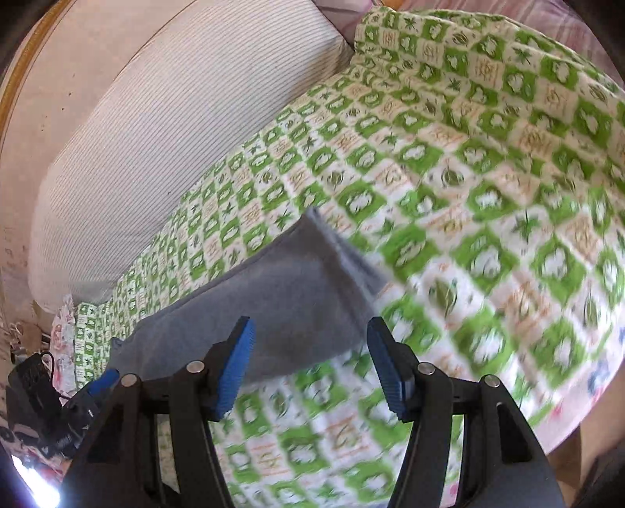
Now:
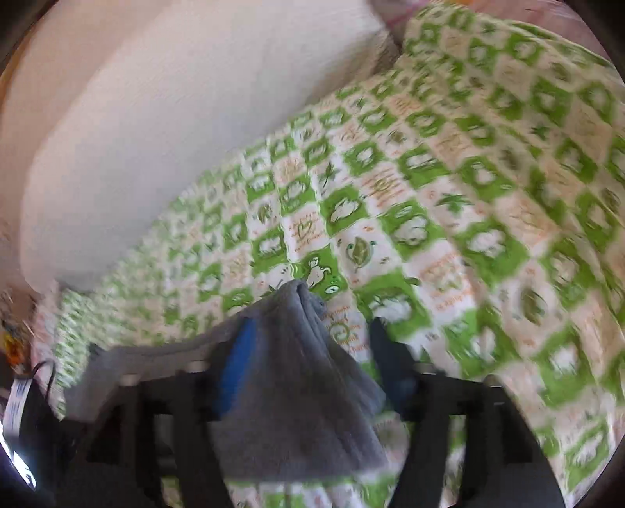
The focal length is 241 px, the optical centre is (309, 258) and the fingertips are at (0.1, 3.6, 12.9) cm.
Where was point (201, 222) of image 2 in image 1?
[215, 198]
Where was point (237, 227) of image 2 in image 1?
[247, 191]
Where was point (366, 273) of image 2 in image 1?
[342, 187]
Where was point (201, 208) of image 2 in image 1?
[213, 190]
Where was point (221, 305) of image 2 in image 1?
[243, 241]
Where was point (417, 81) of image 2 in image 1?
[365, 72]
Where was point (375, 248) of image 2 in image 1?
[345, 174]
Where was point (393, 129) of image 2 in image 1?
[350, 108]
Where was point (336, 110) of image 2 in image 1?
[309, 103]
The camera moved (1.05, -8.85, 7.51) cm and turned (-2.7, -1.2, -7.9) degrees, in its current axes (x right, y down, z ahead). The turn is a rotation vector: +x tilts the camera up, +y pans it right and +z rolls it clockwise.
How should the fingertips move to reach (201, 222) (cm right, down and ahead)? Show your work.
Match in image 1: (215, 198)
Lens distortion: too large to triangulate
Depth ≈ 28.2 cm
Right of the camera ≈ -13.7 cm
Down from the camera ≈ -4.5 cm
From the fingertips = (right, down, depth) - fingertips = (-13.7, -4.5, 28.2) - (0.1, 3.6, 12.9) = (-13.8, -8.1, 15.3) cm
Between the fingers? no
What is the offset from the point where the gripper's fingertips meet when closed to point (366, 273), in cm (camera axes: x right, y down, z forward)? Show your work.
Match in image 1: (342, 187)
Lens distortion: small
Without the rotation = (342, 187) rotated by (2.7, 1.2, 7.9) degrees = (358, 180)
Disparity in y = 180 - 273 = -93 px
Pixels from centre = 180 - 258 = -78 px
Depth = (focal length · move down - pixels from centre · move ahead) / disparity = (241 · (-8.85) - (-78) · 7.51) / (-93) = (-2132.85 - (-585.78)) / (-93) = -1547.07 / (-93) = 16.6 cm
Right of the camera = (x - centre x) · depth / focal length = (366 - 309) · 16.6 / 241 = 3.9 cm
Down from the camera = (y - centre y) · depth / focal length = (273 - 258) · 16.6 / 241 = 1.0 cm
From the fingertips = (right, down, depth) - fingertips = (3.9, 1.0, 16.6) - (0.1, 3.6, 12.9) = (3.8, -2.6, 3.7) cm
Between the fingers? no
